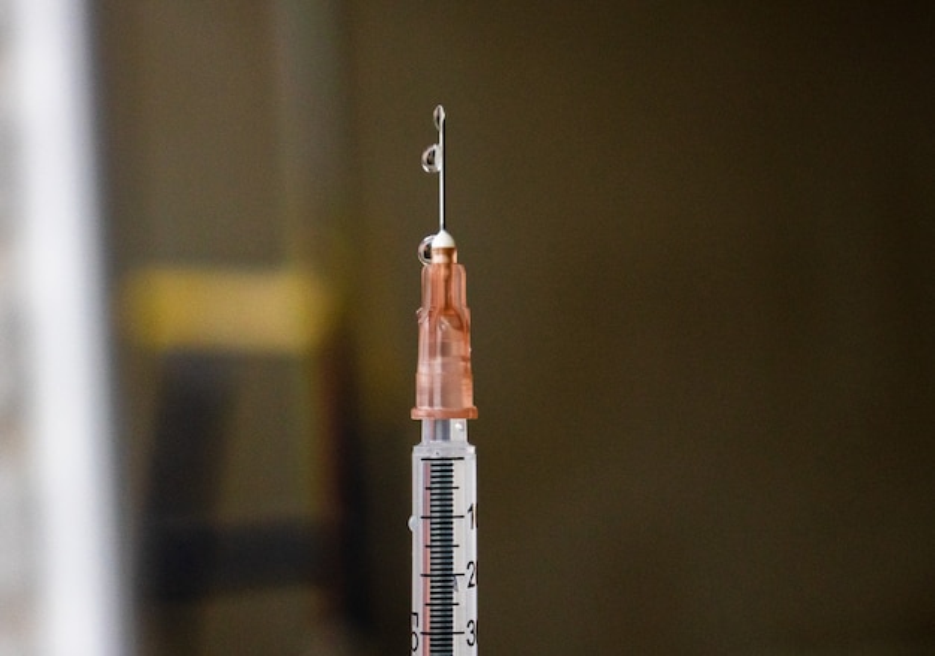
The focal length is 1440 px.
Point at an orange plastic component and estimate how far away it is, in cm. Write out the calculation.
Position in the image: (444, 342)
Edge pixels: (444, 248), (444, 417)
Apparent size = 417 - 248 = 169 px
Actual size ~ 1.7 cm
Depth = focal length * actual size / apparent size = 1440 * 1.7 / 169 = 14.5 cm
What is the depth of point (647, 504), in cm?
17.0
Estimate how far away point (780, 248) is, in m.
0.176
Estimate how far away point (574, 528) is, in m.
0.166
